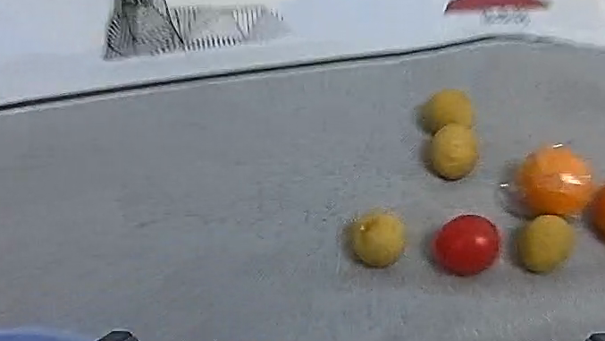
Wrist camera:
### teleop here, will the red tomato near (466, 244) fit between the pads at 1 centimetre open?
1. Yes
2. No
2.

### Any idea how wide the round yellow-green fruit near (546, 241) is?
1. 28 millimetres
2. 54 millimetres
1.

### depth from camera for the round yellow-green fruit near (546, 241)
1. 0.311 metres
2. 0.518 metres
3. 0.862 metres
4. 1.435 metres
1.

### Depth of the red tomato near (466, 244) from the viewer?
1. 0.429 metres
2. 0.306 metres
2.

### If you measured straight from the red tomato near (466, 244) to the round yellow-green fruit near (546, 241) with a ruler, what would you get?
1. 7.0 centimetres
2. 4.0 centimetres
2.

